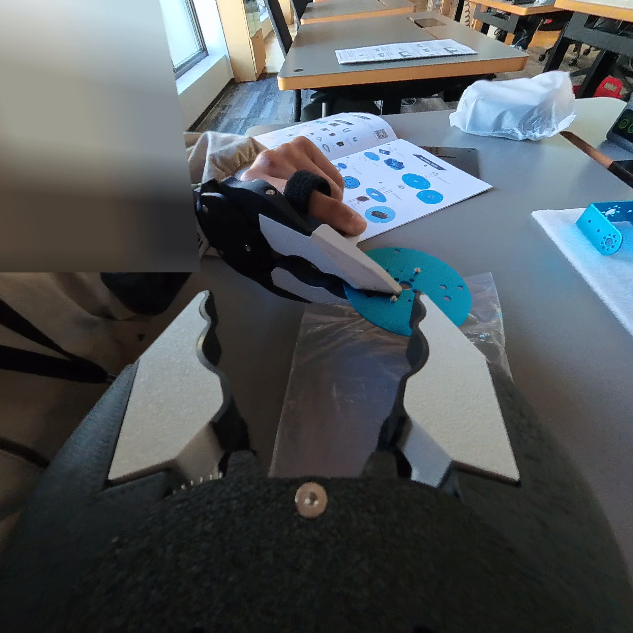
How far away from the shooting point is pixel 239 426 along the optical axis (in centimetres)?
20.2

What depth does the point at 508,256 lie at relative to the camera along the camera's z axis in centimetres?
29.1

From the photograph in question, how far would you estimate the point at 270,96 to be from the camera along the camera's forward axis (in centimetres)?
334.4

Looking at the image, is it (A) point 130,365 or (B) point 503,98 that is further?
(B) point 503,98

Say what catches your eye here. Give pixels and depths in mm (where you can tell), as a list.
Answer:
- booklet (421, 185): 390 mm
- blue bracket (603, 229): 274 mm
- clear bag (342, 370)

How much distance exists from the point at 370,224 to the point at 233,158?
17.6cm

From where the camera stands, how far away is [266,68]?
4.190 metres

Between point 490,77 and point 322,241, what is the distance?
118.3 cm

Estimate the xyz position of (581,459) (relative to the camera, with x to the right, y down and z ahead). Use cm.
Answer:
(17.3, 9.3, 17.4)

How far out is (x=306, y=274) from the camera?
0.645 ft

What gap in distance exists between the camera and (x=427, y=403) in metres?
0.072

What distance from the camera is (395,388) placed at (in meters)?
0.212

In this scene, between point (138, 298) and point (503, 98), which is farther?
point (503, 98)

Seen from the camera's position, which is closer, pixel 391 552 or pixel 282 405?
pixel 391 552

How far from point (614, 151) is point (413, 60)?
0.724 m

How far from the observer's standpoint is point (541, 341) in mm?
227

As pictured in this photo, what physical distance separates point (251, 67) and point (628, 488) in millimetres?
5140

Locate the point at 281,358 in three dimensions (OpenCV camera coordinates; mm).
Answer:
(-31, 37, 236)
